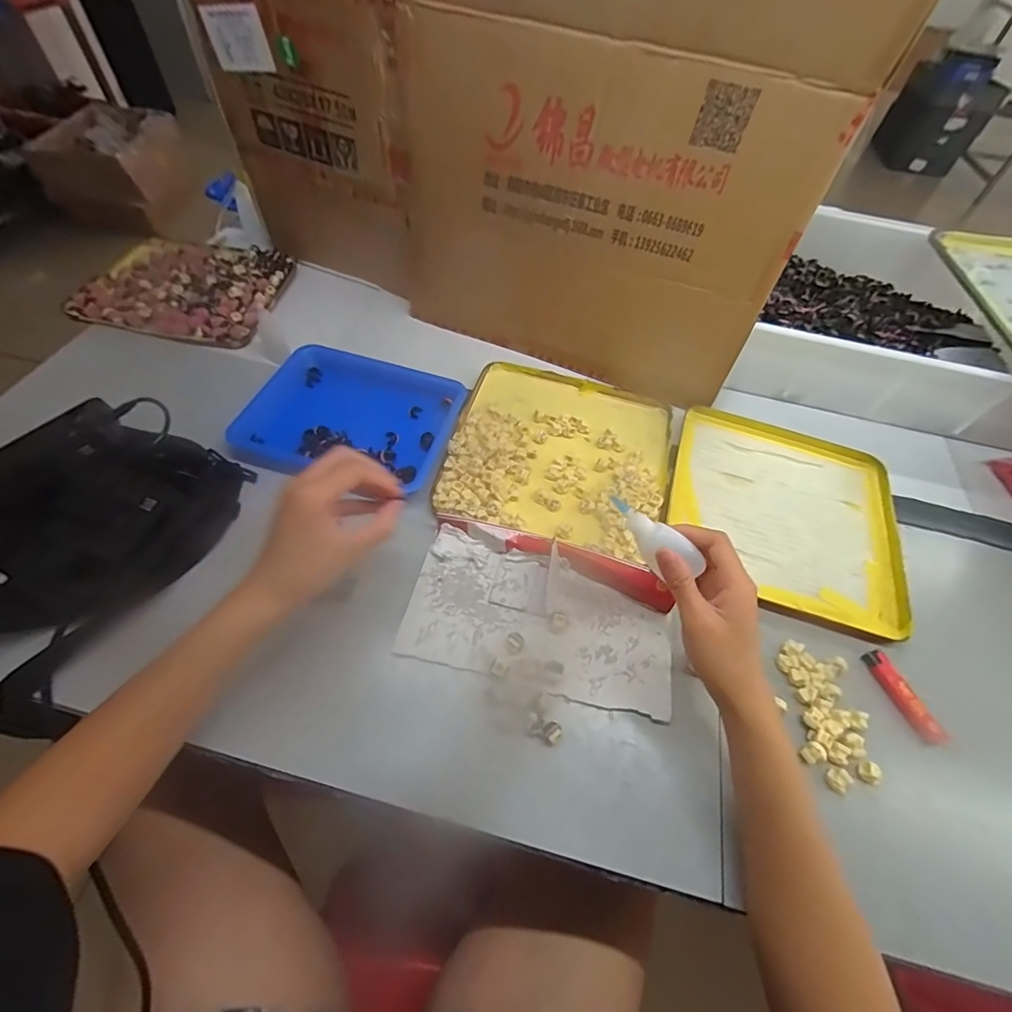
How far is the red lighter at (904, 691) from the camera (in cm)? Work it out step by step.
Opposite edges: (869, 652), (939, 745)
Physical size ~ 10.3 cm
Size in the image = sqrt((939 - 869)**2 + (745 - 652)**2) = 116 px
Focal length ~ 460 px
Distance from the camera = focal length * physical size / size in the image = 460 * 10.3 / 116 = 40.8 cm
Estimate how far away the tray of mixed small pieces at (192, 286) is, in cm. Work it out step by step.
Opposite edges: (64, 311), (294, 261)
Physical size ~ 33.0 cm
Size in the image = sqrt((294 - 64)**2 + (311 - 261)**2) = 235 px
Distance from the camera = focal length * physical size / size in the image = 460 * 33.0 / 235 = 64.6 cm
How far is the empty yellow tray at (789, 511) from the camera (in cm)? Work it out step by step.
Opposite edges: (669, 492), (904, 564)
Physical size ~ 27.6 cm
Size in the image = sqrt((904 - 669)**2 + (564 - 492)**2) = 246 px
Distance from the camera = focal length * physical size / size in the image = 460 * 27.6 / 246 = 51.6 cm
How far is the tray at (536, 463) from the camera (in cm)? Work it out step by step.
Opposite edges: (452, 434), (668, 486)
Physical size ~ 25.4 cm
Size in the image = sqrt((668 - 452)**2 + (486 - 434)**2) = 222 px
Distance from the camera = focal length * physical size / size in the image = 460 * 25.4 / 222 = 52.6 cm
